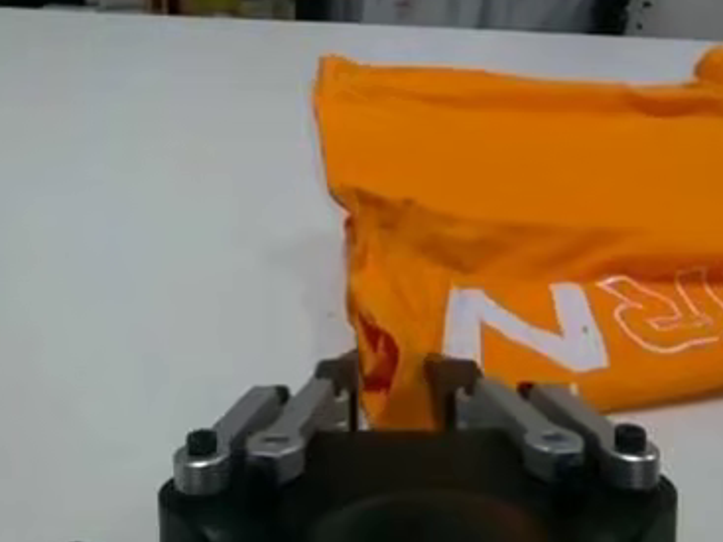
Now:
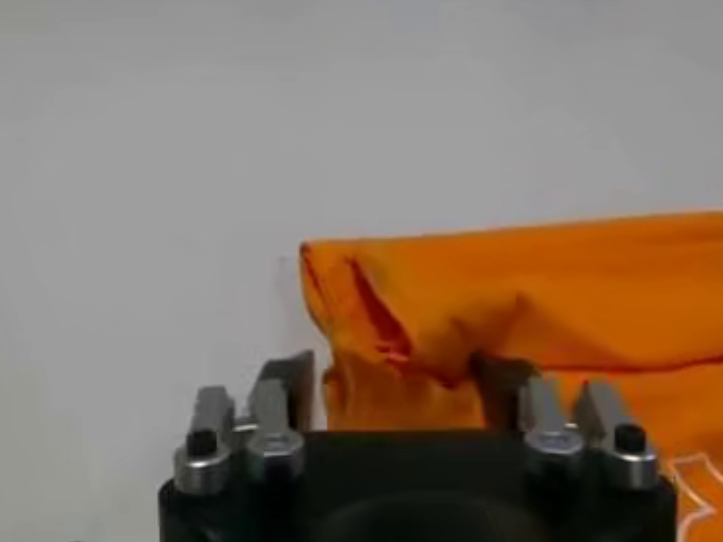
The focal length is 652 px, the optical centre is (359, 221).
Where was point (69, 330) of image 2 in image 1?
[98, 398]
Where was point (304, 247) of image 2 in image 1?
[354, 301]
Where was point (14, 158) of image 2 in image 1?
[36, 212]
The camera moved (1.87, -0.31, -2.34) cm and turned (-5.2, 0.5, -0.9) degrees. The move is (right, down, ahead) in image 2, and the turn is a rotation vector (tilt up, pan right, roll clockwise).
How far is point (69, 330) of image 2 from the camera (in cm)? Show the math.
Same point in image 1: (98, 398)
Lens distortion: small
Without the rotation = (98, 398) rotated by (5.2, -0.5, 0.9) degrees = (94, 332)
Parallax in x = 94 - 69 = 25 px
Pixels from centre = 94 - 359 = -265 px
Depth = (focal length × move right - pixels from centre × move ahead) / parallax = (652 × 1.87 - (-265) × (-2.34)) / 25 = (1219.24 - 620.1) / 25 = 599.14 / 25 = 24.0 cm
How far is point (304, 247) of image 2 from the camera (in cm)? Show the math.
Same point in image 1: (354, 301)
Lens distortion: small
Without the rotation = (354, 301) rotated by (5.2, -0.5, 0.9) degrees = (348, 241)
Parallax in x = 348 - 304 = 44 px
Pixels from centre = 348 - 359 = -11 px
Depth = (focal length × move right - pixels from centre × move ahead) / parallax = (652 × 1.87 - (-11) × (-2.34)) / 44 = (1219.24 - 25.74) / 44 = 1193.5 / 44 = 27.1 cm
